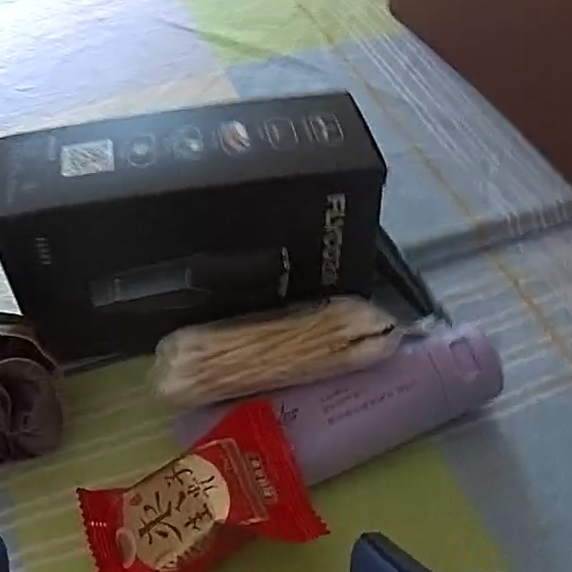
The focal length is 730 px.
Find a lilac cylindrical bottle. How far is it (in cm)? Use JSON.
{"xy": [389, 399], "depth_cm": 23.1}
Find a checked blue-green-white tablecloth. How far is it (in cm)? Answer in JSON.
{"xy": [537, 527], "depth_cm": 21.9}
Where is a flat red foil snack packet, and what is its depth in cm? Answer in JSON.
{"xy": [198, 512], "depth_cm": 20.8}
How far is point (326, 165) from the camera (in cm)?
21.7
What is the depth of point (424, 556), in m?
0.219
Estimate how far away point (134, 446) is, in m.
0.256
